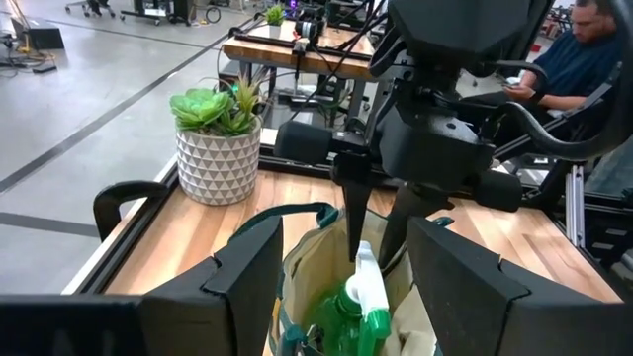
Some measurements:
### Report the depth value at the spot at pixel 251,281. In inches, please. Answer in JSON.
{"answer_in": 2.7}

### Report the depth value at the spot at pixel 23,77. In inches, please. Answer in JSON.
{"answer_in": 113.2}

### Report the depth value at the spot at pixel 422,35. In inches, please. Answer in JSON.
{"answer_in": 6.4}

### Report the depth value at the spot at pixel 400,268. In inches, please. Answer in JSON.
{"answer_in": 11.2}

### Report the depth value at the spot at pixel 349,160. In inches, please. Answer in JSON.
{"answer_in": 9.4}

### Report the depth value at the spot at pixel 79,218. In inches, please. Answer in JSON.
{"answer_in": 63.1}

